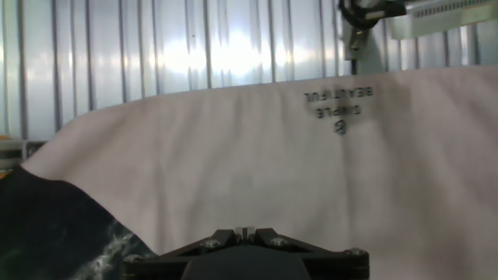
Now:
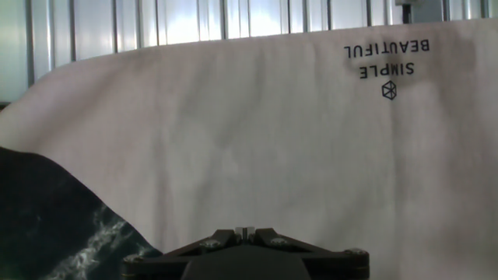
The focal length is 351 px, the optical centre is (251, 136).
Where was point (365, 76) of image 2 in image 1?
[321, 116]
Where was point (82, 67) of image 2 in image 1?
[98, 114]
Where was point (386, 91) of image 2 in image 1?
[338, 128]
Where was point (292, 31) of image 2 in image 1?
[263, 82]
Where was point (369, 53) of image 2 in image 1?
[324, 98]
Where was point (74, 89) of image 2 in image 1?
[93, 131]
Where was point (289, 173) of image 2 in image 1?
[262, 193]
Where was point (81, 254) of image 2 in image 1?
[98, 260]
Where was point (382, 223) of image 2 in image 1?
[337, 233]
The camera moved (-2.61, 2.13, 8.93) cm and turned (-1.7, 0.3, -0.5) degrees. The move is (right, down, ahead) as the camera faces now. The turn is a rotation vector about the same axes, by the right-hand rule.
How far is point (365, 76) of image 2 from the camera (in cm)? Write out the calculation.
Match in image 1: (321, 116)
Lens distortion: small
Without the rotation = (321, 116) rotated by (1.7, -0.3, 0.5) degrees = (319, 106)
Disparity in x = 319 − 365 = -46 px
Pixels from centre = 319 − 251 = 68 px
Depth = (focal length × move right − pixels from centre × move ahead) / disparity = (351 × (-2.61) − 68 × 8.93) / (-46) = (-916.11 − 607.24) / (-46) = -1523.35 / (-46) = 33.1 cm
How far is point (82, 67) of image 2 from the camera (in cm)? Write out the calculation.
Match in image 1: (98, 114)
Lens distortion: small
Without the rotation = (98, 114) rotated by (1.7, -0.3, 0.5) degrees = (96, 102)
Disparity in y = 102 − 67 = 35 px
Pixels from centre = 102 − 136 = -34 px
Depth = (focal length × move down − pixels from centre × move ahead) / disparity = (351 × 2.13 − (-34) × 8.93) / 35 = (747.63 − (-303.62)) / 35 = 1051.25 / 35 = 30.0 cm
